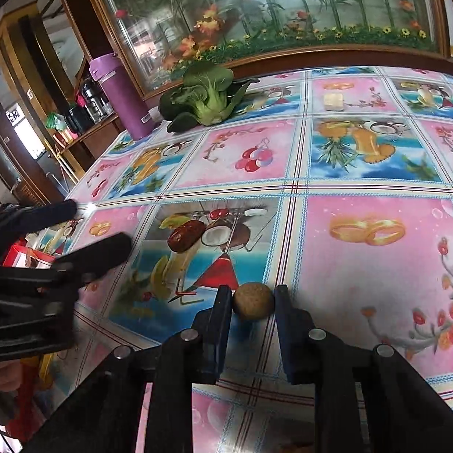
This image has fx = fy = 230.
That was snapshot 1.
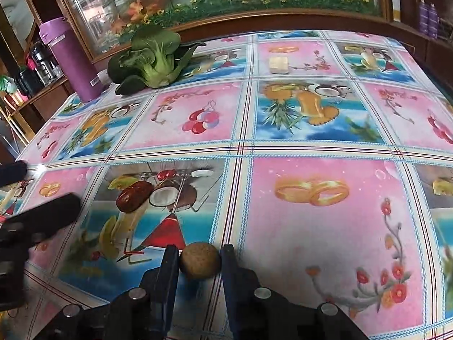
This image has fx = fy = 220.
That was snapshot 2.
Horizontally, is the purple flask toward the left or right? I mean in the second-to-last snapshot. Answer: left
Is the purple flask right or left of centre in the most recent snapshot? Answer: left
